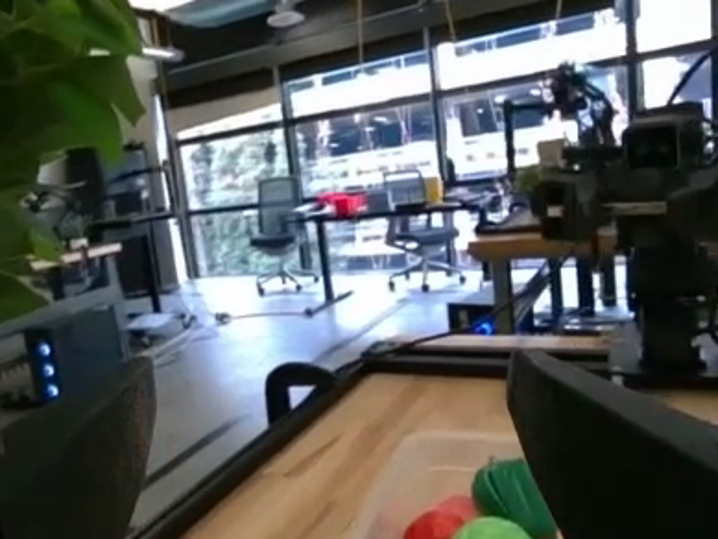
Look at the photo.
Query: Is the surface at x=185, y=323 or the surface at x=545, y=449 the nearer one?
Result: The surface at x=545, y=449
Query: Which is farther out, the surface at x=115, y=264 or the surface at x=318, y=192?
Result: The surface at x=318, y=192
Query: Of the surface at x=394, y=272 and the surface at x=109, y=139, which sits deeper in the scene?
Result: The surface at x=394, y=272
